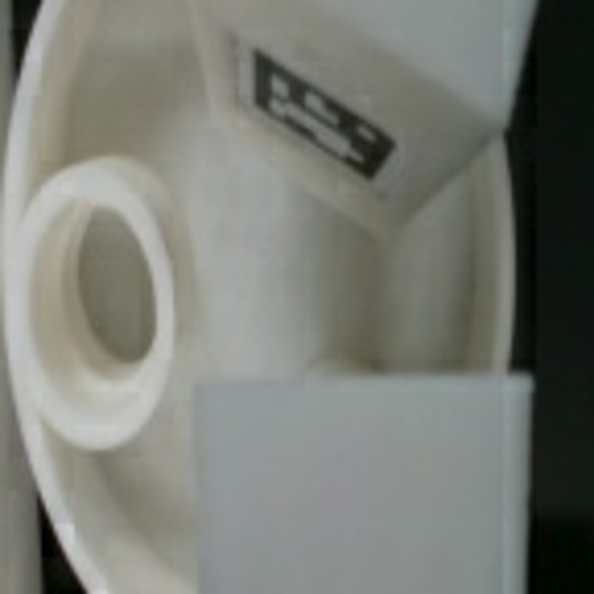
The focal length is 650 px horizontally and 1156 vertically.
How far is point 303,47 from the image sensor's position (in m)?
0.077

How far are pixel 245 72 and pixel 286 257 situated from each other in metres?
0.057

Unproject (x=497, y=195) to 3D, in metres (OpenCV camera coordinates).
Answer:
(0.039, -0.011, 0.126)

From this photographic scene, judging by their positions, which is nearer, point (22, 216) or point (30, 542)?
point (22, 216)

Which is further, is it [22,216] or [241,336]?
[241,336]

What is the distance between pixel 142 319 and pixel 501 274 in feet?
0.273

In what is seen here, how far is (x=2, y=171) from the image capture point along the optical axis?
151 mm

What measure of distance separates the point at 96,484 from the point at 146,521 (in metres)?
0.013

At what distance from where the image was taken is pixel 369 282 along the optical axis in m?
0.151

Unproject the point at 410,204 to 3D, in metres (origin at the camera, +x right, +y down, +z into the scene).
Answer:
(0.019, -0.009, 0.109)

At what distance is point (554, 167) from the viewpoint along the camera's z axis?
15.3 centimetres

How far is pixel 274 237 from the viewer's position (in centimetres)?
15.1

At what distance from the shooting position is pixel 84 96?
0.149 m

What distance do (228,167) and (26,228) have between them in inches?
1.71

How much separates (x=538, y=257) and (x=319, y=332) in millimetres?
54

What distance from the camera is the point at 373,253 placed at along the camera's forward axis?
15.0 centimetres

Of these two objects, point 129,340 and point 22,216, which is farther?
point 129,340

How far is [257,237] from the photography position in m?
0.151

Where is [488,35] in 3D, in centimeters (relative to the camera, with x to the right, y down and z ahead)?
(1.9, -1.4, 6.4)

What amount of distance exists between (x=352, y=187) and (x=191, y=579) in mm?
71

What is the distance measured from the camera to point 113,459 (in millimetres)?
155
